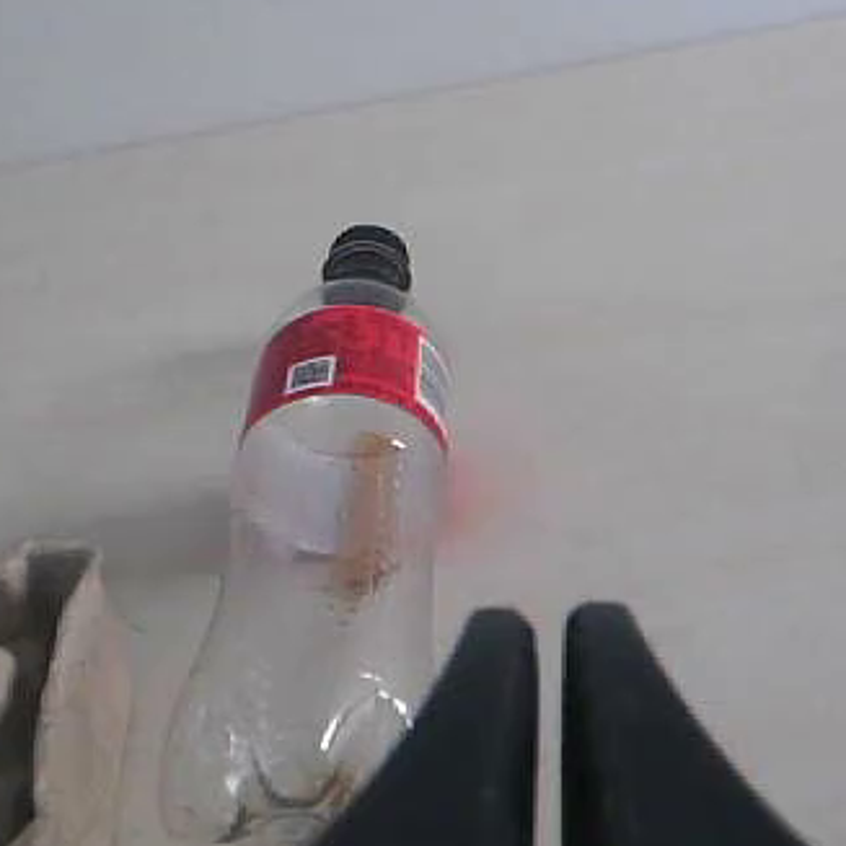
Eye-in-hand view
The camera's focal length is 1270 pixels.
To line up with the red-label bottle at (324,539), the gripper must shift left.
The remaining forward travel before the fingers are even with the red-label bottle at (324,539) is 22.3 cm.
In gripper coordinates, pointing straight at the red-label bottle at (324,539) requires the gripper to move down.
